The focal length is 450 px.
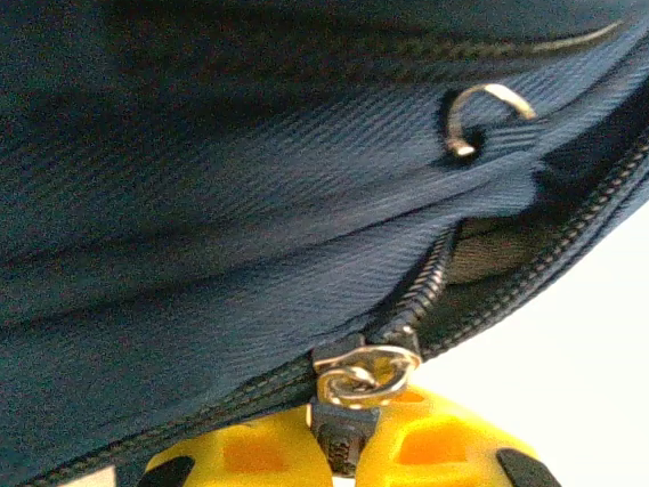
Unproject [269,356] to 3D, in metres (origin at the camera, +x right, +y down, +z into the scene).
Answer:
(-0.008, 0.016, 0.066)

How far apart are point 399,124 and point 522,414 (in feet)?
0.325

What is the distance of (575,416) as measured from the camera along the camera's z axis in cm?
12.3

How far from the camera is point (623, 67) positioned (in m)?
0.068

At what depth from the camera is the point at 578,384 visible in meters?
0.124

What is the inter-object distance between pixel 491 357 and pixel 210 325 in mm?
87

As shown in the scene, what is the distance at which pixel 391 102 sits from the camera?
0.057 metres

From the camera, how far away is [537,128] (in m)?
0.066

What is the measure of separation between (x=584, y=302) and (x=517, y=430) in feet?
0.132

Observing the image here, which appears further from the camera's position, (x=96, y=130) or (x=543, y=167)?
(x=543, y=167)

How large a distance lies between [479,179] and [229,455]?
0.179 ft

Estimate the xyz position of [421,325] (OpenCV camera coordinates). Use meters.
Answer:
(0.016, 0.013, 0.072)

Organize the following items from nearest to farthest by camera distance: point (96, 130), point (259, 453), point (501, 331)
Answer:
point (96, 130) < point (259, 453) < point (501, 331)

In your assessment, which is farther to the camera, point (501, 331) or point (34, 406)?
point (501, 331)

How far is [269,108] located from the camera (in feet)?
0.176

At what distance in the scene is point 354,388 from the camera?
69mm

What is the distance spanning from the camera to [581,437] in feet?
0.405

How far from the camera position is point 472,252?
75 millimetres

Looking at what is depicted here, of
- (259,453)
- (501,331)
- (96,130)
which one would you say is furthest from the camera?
(501,331)

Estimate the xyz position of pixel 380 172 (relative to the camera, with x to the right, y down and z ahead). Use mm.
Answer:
(8, -10, 61)

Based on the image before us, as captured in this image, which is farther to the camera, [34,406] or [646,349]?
[646,349]

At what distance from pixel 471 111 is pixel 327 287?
32 millimetres
